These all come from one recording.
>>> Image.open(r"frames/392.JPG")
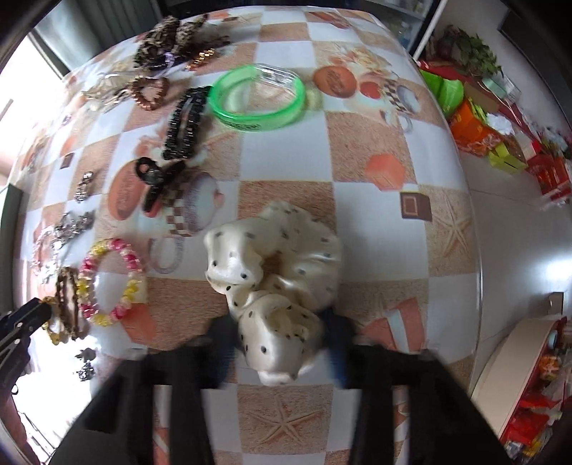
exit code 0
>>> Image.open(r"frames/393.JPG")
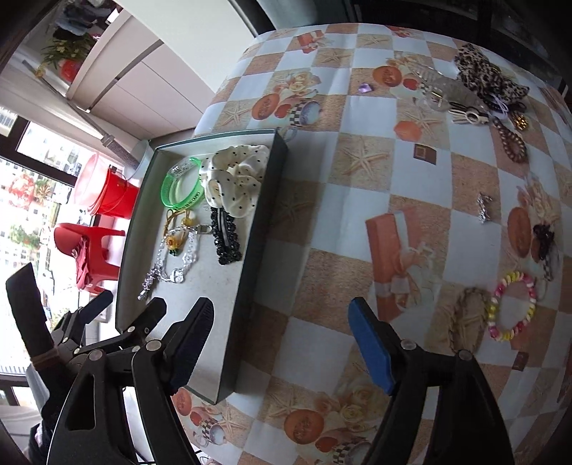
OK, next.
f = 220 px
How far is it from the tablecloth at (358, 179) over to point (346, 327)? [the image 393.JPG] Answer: roughly 139 millimeters
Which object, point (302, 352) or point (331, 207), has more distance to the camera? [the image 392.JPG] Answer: The farther one is point (331, 207).
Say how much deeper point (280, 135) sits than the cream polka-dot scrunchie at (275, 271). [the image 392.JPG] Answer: Approximately 47 millimeters.
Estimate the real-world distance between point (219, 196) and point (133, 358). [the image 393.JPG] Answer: approx 159 millimeters
